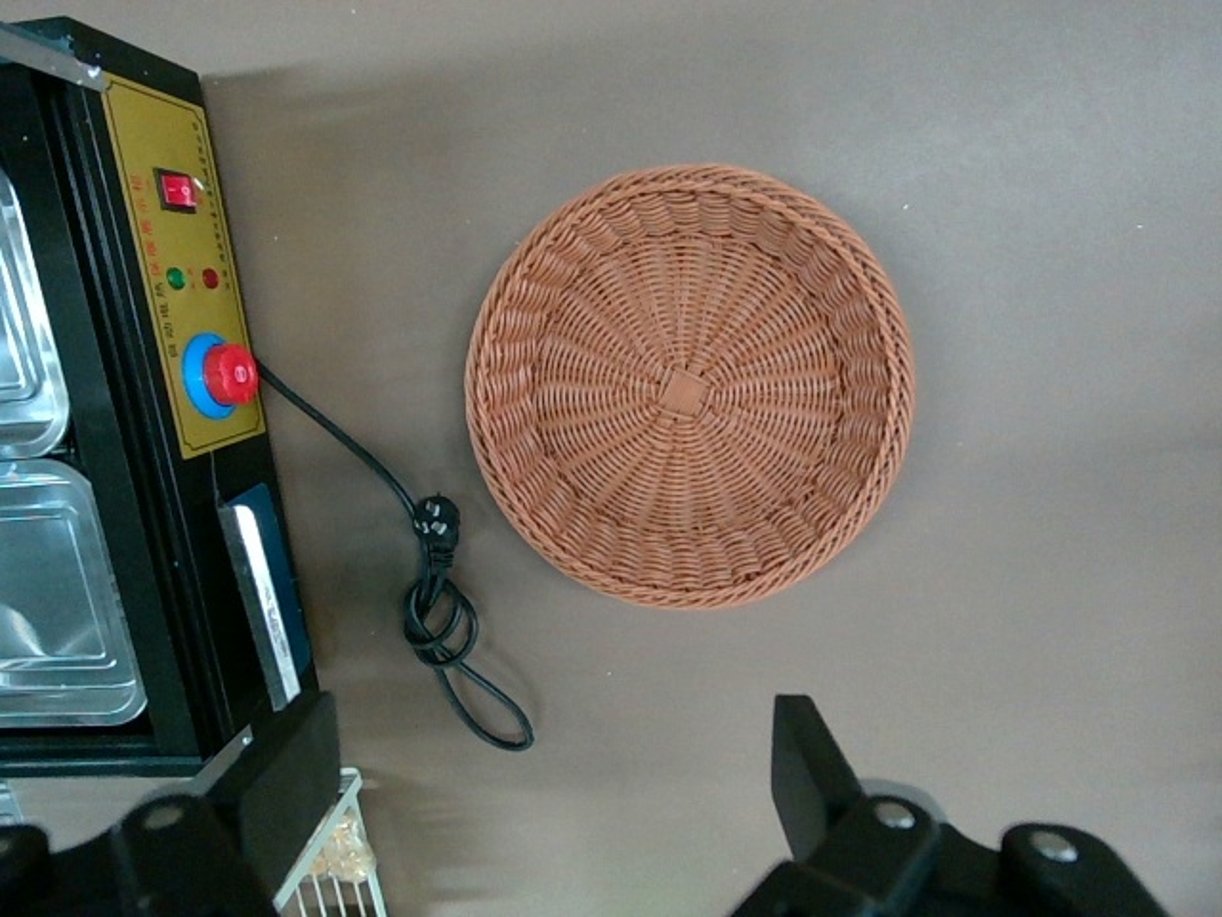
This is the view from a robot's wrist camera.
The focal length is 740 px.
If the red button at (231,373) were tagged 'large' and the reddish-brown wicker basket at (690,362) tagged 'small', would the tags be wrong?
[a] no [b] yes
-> b
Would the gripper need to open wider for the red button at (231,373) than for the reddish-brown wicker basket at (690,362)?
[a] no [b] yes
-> a
